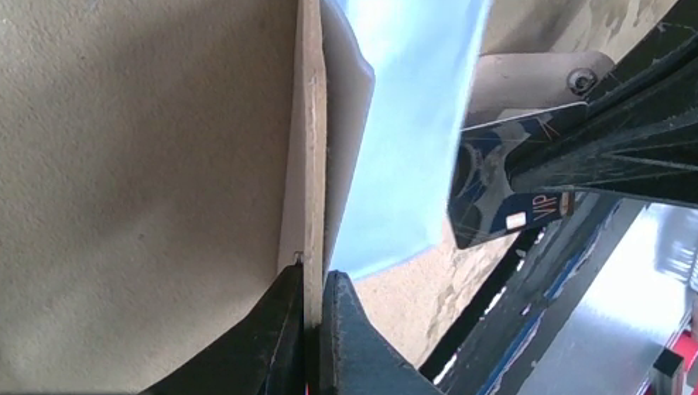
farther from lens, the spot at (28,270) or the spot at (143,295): spot at (143,295)
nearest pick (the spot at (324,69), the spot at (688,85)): spot at (324,69)
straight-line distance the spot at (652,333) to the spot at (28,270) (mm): 676
